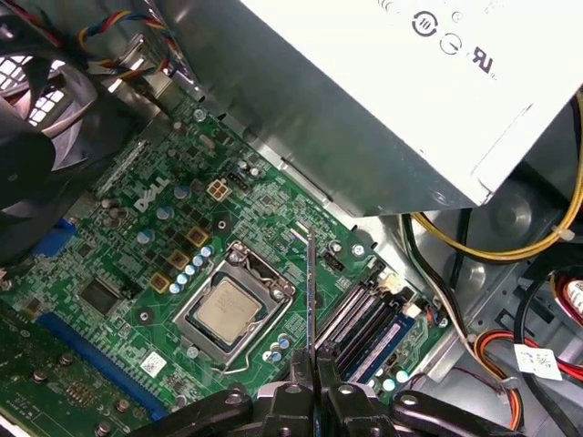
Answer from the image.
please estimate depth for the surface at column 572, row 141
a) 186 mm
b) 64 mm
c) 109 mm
a
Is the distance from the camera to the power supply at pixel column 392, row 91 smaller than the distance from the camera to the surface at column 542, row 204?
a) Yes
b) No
a
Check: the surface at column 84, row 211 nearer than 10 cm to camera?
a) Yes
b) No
b
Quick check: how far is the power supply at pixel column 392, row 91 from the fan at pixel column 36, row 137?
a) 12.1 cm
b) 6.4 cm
a
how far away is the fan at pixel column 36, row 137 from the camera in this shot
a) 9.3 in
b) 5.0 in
b
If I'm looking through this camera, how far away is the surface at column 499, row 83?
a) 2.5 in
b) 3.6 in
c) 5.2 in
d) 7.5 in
b
